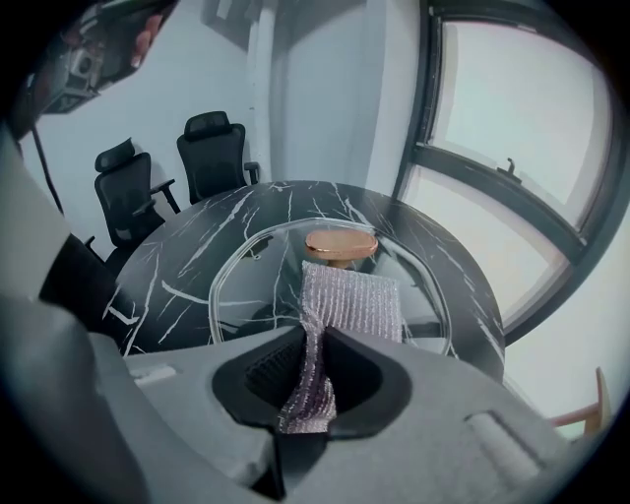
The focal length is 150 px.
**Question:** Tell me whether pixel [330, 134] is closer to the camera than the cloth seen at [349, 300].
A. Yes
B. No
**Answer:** B

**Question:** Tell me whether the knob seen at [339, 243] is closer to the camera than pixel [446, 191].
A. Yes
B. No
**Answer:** A

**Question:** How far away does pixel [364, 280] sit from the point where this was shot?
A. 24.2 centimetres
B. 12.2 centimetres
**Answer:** B

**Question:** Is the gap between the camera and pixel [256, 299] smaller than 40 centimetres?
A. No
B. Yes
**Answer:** B

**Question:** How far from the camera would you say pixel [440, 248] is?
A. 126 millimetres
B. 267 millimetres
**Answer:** B

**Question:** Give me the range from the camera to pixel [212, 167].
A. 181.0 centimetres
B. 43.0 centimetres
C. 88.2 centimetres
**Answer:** C

